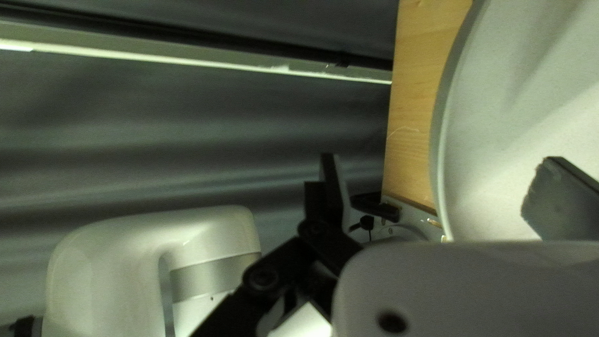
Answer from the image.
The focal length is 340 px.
Comparing how far point (115, 121) and point (439, 265) are from the camera, the nearer is point (439, 265).
Measured from the camera, point (249, 288) is 0.09 m away.
The estimated depth of point (122, 212) from the camera is 0.43 m.
From the viewpoint of this photo, point (26, 58) is 0.34 m away.
Point (396, 141) sits 0.49 m from the camera.
The estimated distance from point (396, 141) to point (122, 212) is 0.39 m.
The range from the camera to point (301, 271) is 0.10 m.
From point (301, 271) to point (439, 265) it is 0.04 m.
